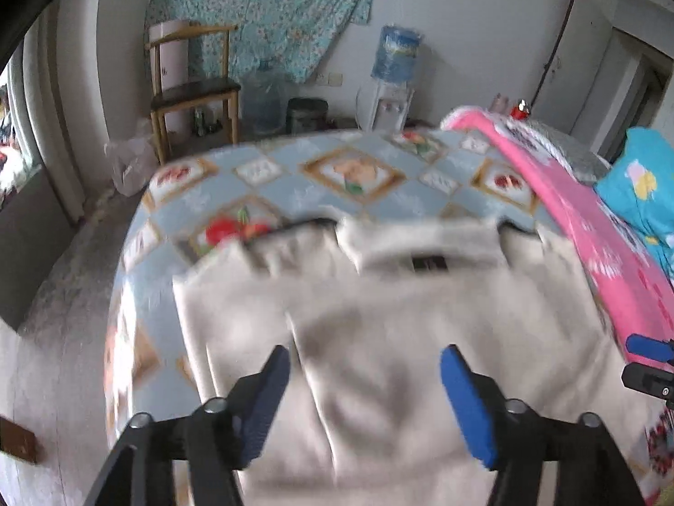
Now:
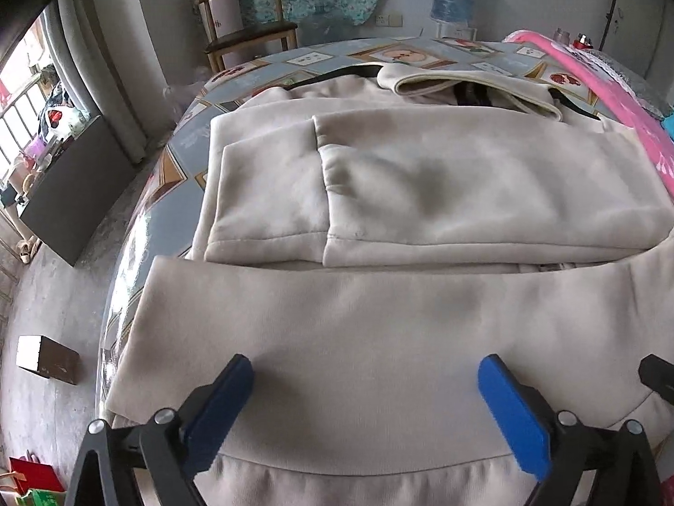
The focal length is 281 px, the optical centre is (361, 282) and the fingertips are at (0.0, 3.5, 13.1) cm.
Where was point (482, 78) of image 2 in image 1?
[438, 244]
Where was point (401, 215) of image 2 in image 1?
[379, 437]
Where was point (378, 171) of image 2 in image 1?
[358, 396]
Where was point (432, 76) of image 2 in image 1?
[393, 248]
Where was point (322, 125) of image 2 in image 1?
[300, 337]
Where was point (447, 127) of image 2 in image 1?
[407, 310]
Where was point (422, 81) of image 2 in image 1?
[384, 257]
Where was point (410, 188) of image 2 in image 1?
[383, 408]
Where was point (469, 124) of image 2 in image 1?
[426, 302]
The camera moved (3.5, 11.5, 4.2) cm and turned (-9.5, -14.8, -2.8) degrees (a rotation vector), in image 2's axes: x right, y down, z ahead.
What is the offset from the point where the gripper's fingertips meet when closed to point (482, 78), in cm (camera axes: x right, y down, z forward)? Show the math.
Match in image 1: (438, 244)
Lens distortion: too large to triangulate
Depth ≈ 19.5 cm
Right of the camera ≈ 11.4 cm
Down from the camera ≈ -19.2 cm
From the fingertips = (right, down, depth) - fingertips = (11.4, -19.2, 19.5) - (0.0, 3.5, 13.1) = (11.4, -22.7, 6.4) cm
Between the fingers? no
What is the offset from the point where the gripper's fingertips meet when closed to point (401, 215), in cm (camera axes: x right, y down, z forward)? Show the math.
Match in image 1: (379, 437)
Lens distortion: too large to triangulate
Depth ≈ 14.2 cm
Right of the camera = (x - centre x) * depth / focal length = (401 - 361) * 14.2 / 281 = 2.0 cm
Down from the camera = (y - centre y) * depth / focal length = (215 - 282) * 14.2 / 281 = -3.4 cm
From the fingertips = (right, down, depth) - fingertips = (2.0, -3.4, 14.2) - (0.0, 3.5, 13.1) = (2.0, -6.9, 1.1) cm
Between the fingers? no
